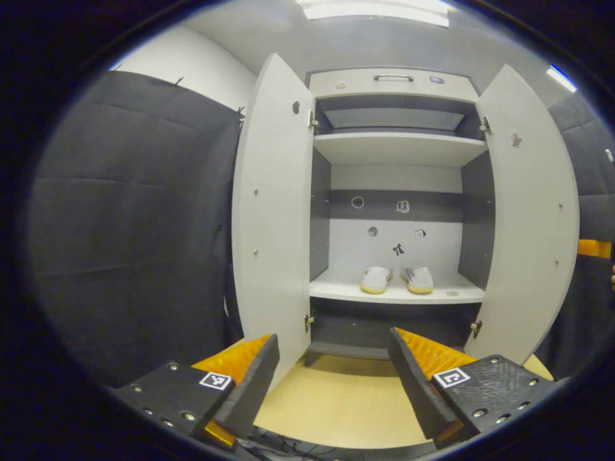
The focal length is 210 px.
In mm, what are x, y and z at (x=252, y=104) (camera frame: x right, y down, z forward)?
(-95, -225, 259)

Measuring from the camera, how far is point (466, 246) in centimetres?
54.2

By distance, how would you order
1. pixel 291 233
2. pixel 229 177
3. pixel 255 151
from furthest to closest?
pixel 229 177 → pixel 291 233 → pixel 255 151

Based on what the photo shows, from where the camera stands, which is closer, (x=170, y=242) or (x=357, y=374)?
(x=357, y=374)

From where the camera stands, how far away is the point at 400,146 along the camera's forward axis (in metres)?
0.486

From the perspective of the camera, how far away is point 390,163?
2.229 feet

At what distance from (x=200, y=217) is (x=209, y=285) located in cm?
42.2

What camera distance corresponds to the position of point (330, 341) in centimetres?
54.1

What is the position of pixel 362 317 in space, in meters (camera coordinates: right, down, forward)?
(0.196, 0.371, 0.677)

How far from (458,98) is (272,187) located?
1.845ft

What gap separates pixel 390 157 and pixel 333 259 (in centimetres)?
48.7

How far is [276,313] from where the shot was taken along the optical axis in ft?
1.179

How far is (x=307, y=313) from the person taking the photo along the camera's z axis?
504 mm

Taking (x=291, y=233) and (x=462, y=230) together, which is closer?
(x=291, y=233)

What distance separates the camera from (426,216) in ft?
2.142

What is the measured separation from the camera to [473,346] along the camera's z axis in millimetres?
314

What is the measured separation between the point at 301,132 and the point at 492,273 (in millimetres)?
599
